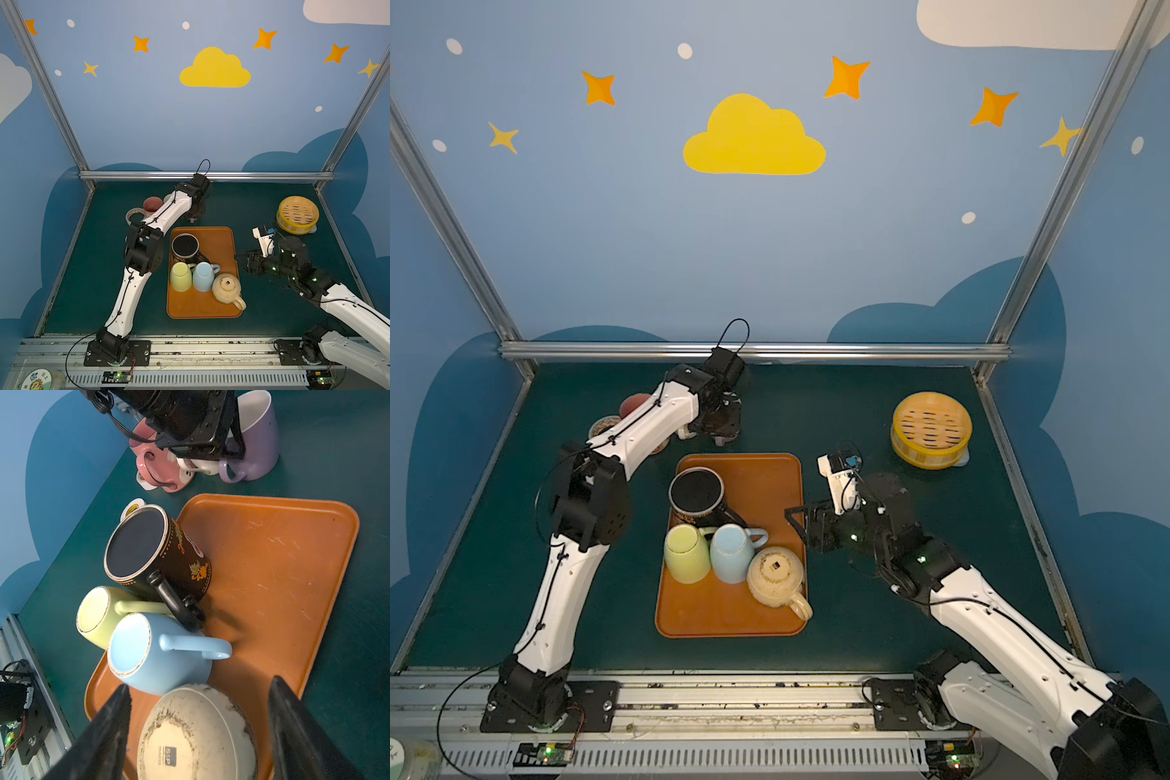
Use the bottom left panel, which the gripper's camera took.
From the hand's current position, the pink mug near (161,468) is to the left.
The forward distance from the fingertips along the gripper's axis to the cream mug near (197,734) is 4 centimeters.
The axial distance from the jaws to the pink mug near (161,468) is 38 centimeters.
